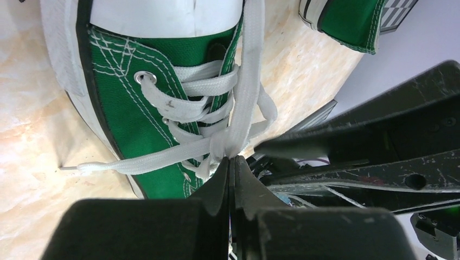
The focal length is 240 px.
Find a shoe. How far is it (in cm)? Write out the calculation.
Position in the image: (347, 19)
Edge pixels: (310, 27), (379, 27)
Size in the image = 379 - 310 = 69 px
Actual size ≈ 6.0 cm
Depth = focal length × actual size / size in the image = 240 × 6.0 / 69 = 20.9 cm
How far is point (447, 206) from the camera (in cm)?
13.4
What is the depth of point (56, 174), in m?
0.155
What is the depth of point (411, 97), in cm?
13.5
